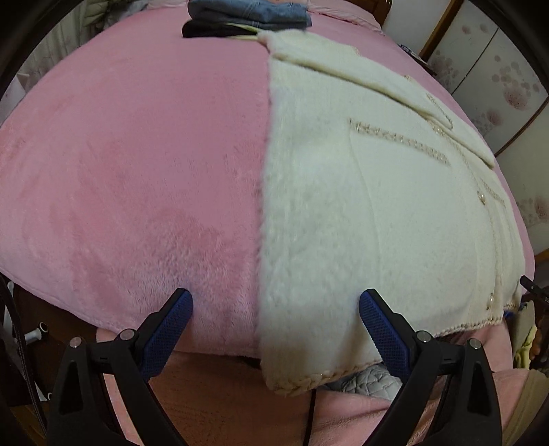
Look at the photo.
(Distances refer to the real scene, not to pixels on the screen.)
The straight-line distance between the spot at (377, 74) and the spot at (429, 133) is 16.1 centimeters.
The scene depth at the spot at (295, 109) is 16.1 centimeters.
Checking the spot at (268, 375) against the spot at (414, 202), the one with less depth is the spot at (268, 375).
In this photo, of the spot at (377, 74) and the spot at (429, 133), the more distant one is the spot at (377, 74).
In the real scene, the spot at (268, 375) and the spot at (431, 128) are separated by 37.5 centimeters, point to point.
The distance from the camera to the spot at (431, 128) comes out to 23.2 centimeters.
The spot at (357, 211) is at a depth of 13.7 centimeters.
From the spot at (357, 211) to the spot at (295, 109) it is 10.2 centimeters.
